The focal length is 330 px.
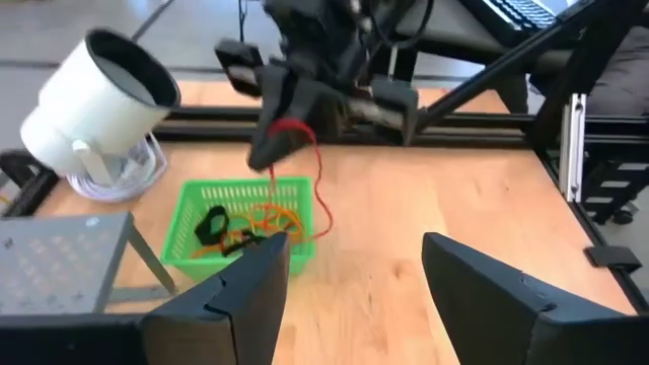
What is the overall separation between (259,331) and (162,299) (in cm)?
33.2

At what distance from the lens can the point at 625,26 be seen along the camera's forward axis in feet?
1.256

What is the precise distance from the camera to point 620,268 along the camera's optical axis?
390 millimetres

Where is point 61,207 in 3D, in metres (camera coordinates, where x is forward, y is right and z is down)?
(0.429, -0.351, 0.029)

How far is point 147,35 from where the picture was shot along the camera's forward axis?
8.658 ft

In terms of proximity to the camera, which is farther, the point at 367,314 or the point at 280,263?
the point at 367,314

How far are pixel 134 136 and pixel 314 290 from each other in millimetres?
272

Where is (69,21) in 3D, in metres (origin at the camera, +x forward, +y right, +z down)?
(2.760, -2.190, -1.393)

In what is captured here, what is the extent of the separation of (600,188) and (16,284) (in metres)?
0.788

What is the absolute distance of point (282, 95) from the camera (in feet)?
0.849

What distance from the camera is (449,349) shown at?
0.325 meters

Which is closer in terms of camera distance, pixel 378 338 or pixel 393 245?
pixel 378 338

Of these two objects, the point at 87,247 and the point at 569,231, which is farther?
the point at 569,231

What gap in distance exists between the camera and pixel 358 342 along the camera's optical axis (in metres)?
0.327

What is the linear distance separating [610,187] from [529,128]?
21.2 cm

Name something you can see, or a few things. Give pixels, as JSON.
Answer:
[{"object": "long red rubber band", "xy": [307, 173]}]

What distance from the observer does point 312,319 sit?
34.1 centimetres

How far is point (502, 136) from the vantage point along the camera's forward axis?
0.533 m
